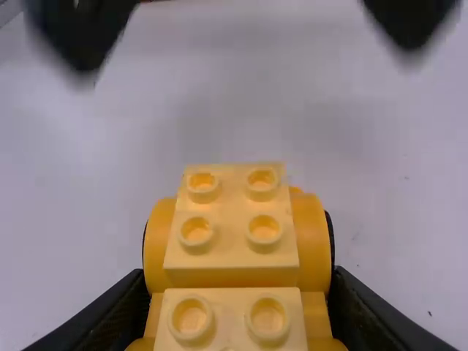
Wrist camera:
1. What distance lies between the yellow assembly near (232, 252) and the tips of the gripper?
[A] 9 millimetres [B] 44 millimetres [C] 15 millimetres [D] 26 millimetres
D
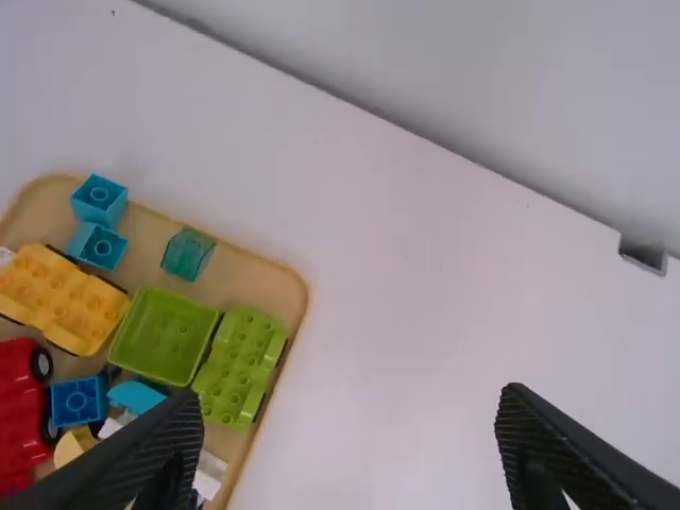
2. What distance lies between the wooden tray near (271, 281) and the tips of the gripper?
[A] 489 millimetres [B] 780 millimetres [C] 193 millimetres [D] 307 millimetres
D
